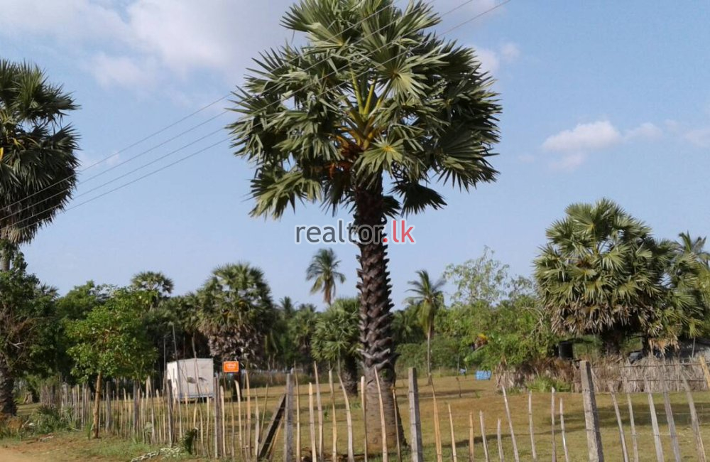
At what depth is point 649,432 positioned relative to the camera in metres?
15.8

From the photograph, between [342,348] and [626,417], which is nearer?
[626,417]

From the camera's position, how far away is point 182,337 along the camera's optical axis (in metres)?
45.6

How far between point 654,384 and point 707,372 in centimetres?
2303

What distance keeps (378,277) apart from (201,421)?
4.59m

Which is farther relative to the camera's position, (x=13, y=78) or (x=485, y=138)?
(x=13, y=78)

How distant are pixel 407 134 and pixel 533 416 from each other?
442 inches

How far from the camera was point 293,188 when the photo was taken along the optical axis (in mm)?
13367

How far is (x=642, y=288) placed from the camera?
27109 mm

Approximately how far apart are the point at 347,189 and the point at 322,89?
212 centimetres

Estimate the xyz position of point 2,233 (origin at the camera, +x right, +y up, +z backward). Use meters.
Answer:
(-11.71, -0.08, -23.48)

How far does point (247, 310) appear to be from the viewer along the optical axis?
3884cm

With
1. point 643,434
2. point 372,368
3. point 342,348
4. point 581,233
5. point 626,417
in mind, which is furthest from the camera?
point 342,348

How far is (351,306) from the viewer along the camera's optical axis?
35.7m

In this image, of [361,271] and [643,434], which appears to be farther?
[643,434]

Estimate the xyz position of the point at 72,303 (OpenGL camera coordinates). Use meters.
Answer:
(-8.95, -2.28, -22.36)

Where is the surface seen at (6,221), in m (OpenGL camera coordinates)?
(-11.42, 0.31, -23.19)

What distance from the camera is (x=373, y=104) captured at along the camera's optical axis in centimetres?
1342

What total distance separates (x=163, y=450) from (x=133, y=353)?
16.3ft

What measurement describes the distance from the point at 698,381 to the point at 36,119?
2640cm

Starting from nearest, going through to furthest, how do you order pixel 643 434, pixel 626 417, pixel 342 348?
pixel 643 434 → pixel 626 417 → pixel 342 348

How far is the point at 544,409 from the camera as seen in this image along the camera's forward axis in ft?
72.0

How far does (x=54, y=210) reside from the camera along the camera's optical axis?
2378 centimetres
